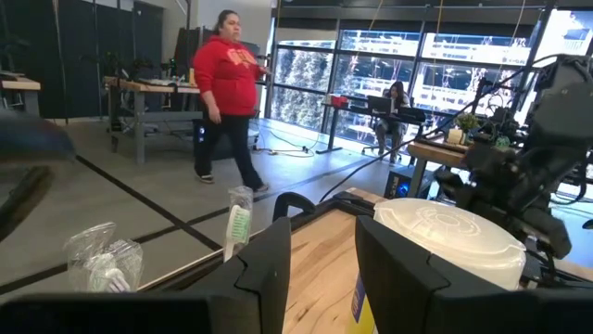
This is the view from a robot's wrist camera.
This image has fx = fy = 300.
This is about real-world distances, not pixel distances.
[request] How long would a straight line from the spot at pixel <271, 246> to the spot at pixel <286, 59> be? Use a full sentence.
[reply] The actual distance between the spot at pixel <271, 246> and the spot at pixel <286, 59> is close to 5.83 meters.
[request] How long would a straight line from the spot at pixel <389, 67> to the spot at pixel <350, 17> be? Use a full sentence.
[reply] The actual distance between the spot at pixel <389, 67> and the spot at pixel <350, 17> is close to 1.06 meters.
[request] How long would a straight line from the spot at pixel <349, 75> to the spot at pixel <113, 217> be? Use a full sentence.
[reply] The actual distance between the spot at pixel <349, 75> and the spot at pixel <113, 217> is close to 4.00 meters.
